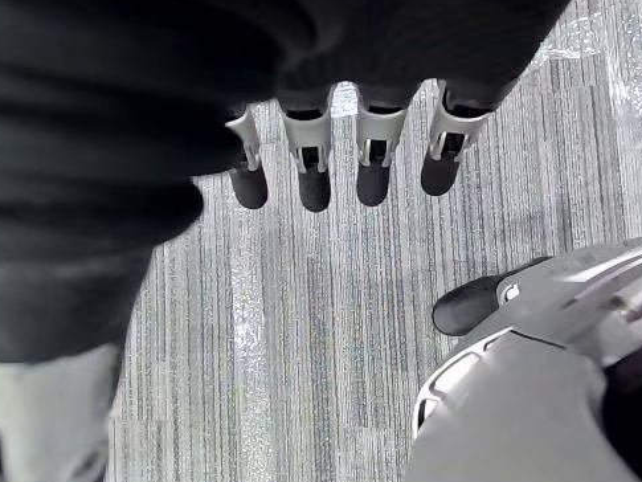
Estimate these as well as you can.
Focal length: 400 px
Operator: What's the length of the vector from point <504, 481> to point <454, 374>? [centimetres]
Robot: 6 cm.
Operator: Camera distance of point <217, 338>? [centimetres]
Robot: 64 cm.
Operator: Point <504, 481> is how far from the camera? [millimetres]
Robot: 112 mm.
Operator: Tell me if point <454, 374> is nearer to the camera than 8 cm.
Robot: Nope.
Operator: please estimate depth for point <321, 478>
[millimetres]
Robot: 587 mm.
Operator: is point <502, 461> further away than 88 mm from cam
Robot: Yep.
